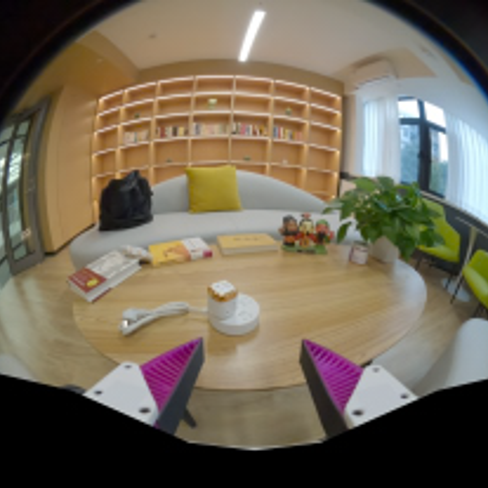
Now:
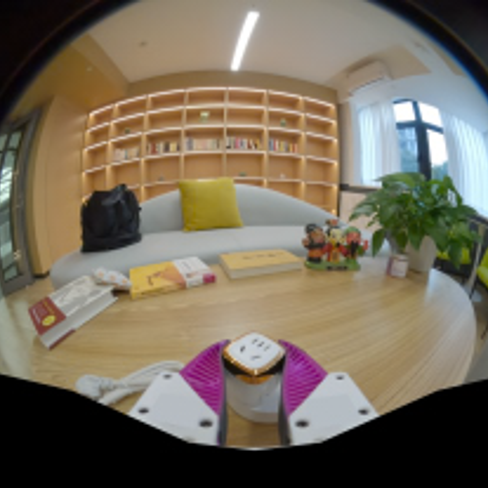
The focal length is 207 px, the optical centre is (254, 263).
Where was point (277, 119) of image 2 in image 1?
[282, 107]
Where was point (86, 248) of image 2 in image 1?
[103, 227]
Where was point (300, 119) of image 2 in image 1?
[305, 108]
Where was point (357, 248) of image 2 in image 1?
[324, 237]
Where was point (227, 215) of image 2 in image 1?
[228, 199]
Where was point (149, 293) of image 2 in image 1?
[165, 263]
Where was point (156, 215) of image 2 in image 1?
[166, 198]
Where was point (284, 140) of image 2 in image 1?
[288, 127]
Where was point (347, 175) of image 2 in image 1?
[348, 164]
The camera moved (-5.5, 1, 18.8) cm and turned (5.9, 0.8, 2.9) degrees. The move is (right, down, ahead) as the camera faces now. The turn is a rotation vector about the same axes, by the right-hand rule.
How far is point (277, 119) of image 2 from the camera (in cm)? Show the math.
Match in image 1: (282, 107)
Lens distortion: too large to triangulate
Depth ≈ 250.1 cm
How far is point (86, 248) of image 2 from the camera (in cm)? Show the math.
Match in image 1: (103, 227)
Lens distortion: too large to triangulate
Depth ≈ 81.9 cm
